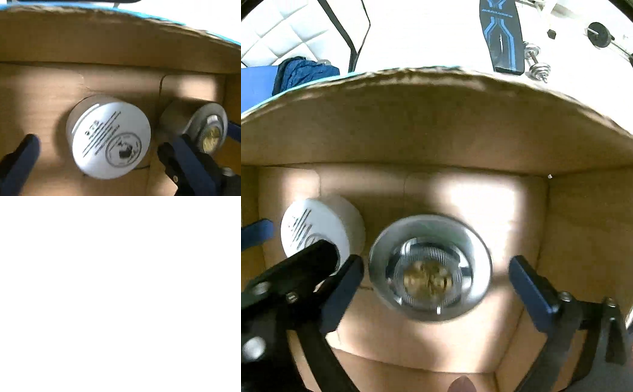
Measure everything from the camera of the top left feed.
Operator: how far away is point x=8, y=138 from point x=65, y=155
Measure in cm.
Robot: 6.0 centimeters
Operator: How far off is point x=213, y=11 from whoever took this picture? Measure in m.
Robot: 1.151 meters
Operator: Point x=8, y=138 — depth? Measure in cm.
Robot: 14.0 centimeters
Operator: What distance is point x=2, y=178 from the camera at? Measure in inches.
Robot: 2.4 inches
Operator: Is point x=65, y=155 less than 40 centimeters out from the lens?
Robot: yes
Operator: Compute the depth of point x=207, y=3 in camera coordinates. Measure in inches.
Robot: 44.2 inches
